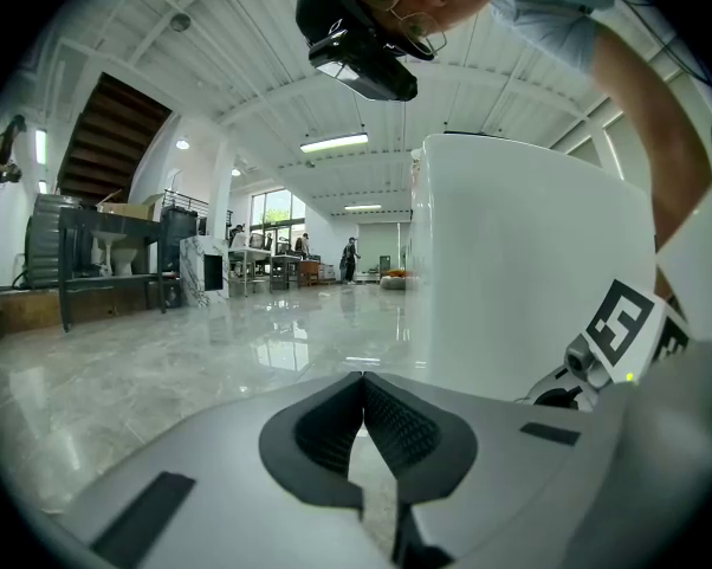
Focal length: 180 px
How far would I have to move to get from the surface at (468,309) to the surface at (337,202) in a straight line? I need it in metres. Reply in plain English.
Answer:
That's roughly 5.5 m.
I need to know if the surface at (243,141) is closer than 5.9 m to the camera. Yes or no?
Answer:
Yes
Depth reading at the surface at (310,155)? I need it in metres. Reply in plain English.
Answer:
The depth is 3.2 m.
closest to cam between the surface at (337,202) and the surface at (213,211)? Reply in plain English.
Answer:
The surface at (213,211) is in front.
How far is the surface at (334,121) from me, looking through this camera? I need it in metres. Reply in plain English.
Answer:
I'd say 2.3 m.
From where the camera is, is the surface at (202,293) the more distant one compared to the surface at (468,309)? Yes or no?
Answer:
Yes
